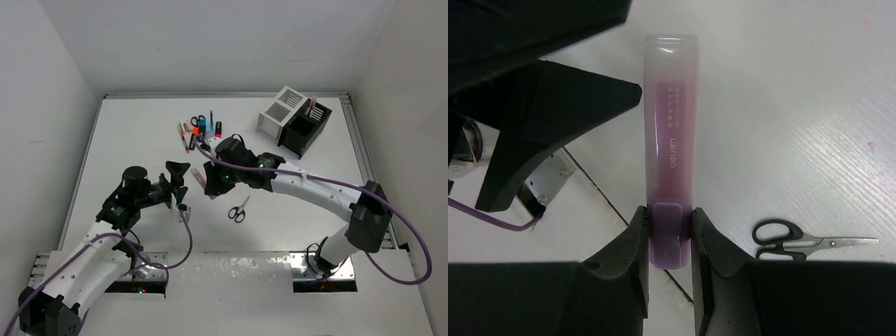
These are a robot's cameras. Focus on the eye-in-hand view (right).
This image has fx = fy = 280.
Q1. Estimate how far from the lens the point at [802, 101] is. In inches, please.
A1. Roughly 10.6 inches from the viewpoint.

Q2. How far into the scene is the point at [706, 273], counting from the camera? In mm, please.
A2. About 83 millimeters from the camera.

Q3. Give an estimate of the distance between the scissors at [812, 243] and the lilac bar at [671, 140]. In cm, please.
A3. Around 23.2 centimeters, point to point.

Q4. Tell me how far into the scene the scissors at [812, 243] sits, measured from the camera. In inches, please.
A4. About 11.1 inches.

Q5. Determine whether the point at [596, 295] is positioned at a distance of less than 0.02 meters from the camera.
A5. No

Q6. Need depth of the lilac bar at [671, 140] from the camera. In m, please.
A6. It's roughly 0.121 meters from the lens.

